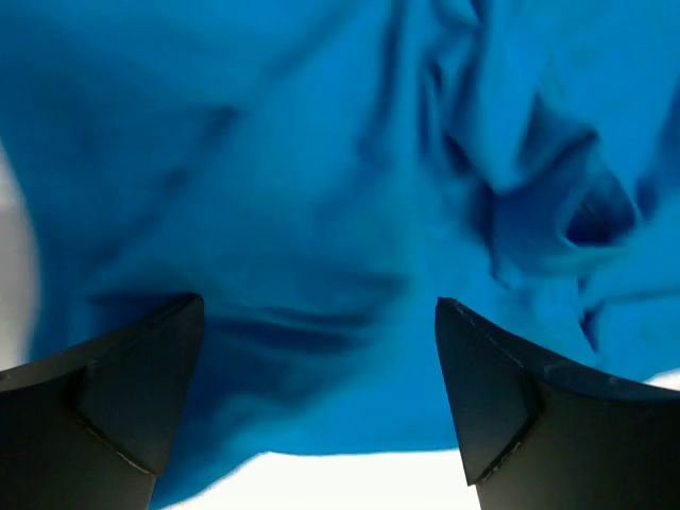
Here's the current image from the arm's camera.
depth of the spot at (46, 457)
approx. 7.0 centimetres

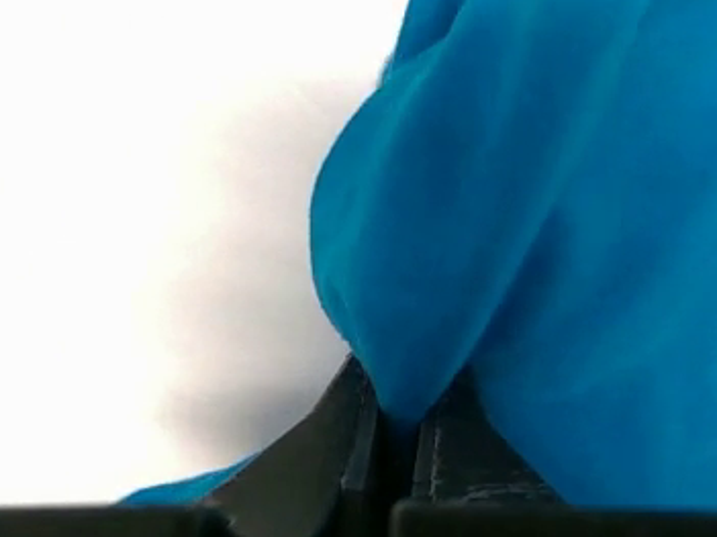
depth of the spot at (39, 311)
approx. 26.0 centimetres

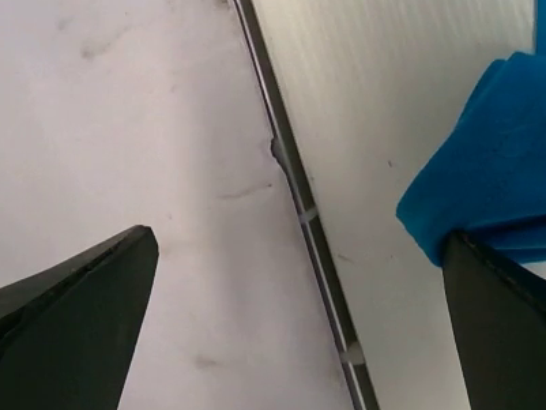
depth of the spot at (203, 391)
approx. 28.9 centimetres

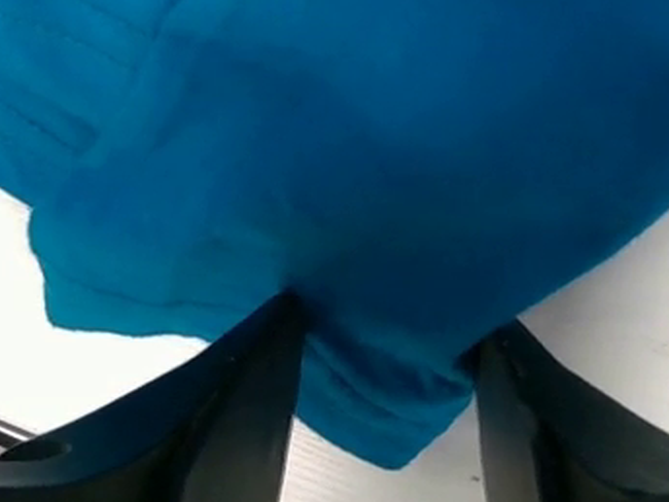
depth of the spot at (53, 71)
approx. 12.4 centimetres

